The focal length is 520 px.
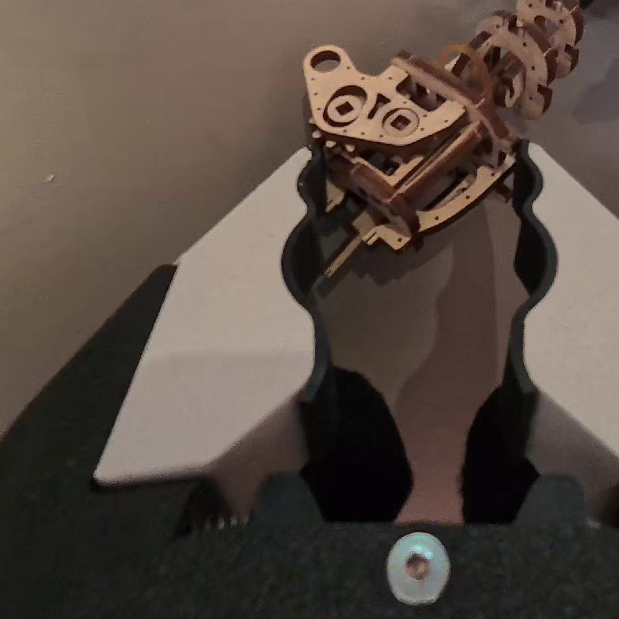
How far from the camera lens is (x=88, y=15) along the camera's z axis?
0.133m

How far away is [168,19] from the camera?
138mm

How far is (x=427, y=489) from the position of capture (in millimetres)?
172

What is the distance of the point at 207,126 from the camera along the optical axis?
0.472 feet

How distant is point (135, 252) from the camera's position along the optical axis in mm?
140

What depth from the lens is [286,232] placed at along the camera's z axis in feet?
0.337

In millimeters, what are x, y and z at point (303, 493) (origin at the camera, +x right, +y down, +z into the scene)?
(0, 19, 66)

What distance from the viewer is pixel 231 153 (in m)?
0.146

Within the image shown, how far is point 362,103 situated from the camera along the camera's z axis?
0.125m

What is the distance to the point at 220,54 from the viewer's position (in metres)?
0.143
